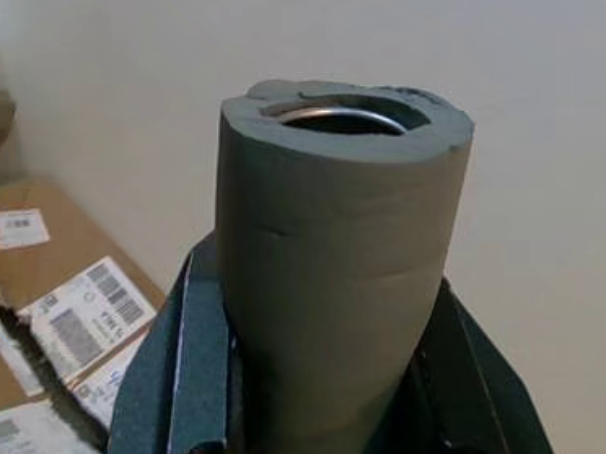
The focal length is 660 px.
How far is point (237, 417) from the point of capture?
6.6cm

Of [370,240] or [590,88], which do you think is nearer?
[370,240]

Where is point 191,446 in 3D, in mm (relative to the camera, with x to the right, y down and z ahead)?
(-10, 20, 63)

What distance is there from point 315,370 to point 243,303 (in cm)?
1.0

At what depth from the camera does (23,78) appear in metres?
0.819

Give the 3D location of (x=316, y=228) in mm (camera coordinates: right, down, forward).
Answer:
(1, 0, 64)

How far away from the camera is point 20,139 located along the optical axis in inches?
33.10

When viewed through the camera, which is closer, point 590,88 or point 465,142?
point 465,142

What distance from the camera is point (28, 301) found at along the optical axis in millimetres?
720

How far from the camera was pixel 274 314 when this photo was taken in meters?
0.070

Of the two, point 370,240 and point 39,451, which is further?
point 39,451

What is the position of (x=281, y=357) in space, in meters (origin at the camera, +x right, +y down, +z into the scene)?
(-0.003, 0.014, 0.073)

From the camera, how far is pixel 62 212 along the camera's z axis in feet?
2.624

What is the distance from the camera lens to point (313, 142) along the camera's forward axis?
0.205ft

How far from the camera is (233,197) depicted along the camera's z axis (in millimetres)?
68

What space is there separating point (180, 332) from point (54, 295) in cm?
72.2

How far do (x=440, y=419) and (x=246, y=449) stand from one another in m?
0.022

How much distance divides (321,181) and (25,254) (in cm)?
75.2

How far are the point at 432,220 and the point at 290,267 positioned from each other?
0.048 feet

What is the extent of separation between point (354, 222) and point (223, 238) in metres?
0.016

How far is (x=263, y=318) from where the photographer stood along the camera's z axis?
0.071 meters
